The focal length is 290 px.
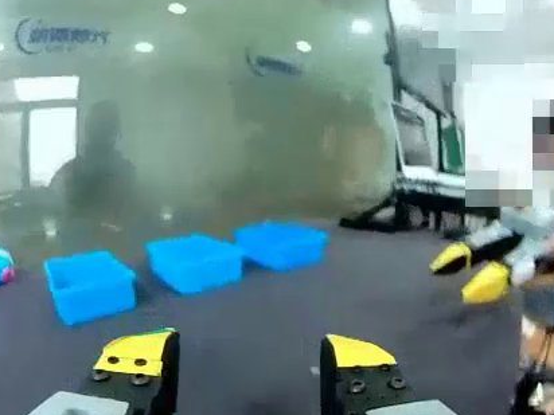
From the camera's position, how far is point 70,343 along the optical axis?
0.764ft

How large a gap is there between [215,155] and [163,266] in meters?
0.378

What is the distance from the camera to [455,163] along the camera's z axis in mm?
1348

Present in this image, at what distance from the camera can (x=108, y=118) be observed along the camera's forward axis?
0.531 m

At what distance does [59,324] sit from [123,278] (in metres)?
0.113

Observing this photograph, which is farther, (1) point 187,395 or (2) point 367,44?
(2) point 367,44

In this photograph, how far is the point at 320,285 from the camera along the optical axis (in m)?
0.425

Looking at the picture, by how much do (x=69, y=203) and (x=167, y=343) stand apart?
57.2cm

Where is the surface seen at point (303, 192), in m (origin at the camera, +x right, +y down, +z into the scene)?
(0.088, -0.050, 0.958)

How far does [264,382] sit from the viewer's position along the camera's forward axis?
212 millimetres

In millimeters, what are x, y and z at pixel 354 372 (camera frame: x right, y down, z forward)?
(25, 50, 75)

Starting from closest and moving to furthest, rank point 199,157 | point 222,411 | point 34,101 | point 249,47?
point 222,411, point 34,101, point 199,157, point 249,47

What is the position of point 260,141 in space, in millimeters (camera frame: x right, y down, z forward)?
(-48, -193, 822)

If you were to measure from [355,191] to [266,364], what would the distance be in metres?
1.020

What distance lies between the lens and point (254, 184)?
0.822 meters

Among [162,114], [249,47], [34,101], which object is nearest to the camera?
[34,101]

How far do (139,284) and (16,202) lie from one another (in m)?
0.338

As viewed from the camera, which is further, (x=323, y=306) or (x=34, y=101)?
(x=34, y=101)

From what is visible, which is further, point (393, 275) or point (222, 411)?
point (393, 275)

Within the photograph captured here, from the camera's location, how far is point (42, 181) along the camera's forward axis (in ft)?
1.458

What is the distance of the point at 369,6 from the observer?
1197 mm

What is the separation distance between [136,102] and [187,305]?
0.477m

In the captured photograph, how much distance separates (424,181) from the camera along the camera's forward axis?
75.0 centimetres
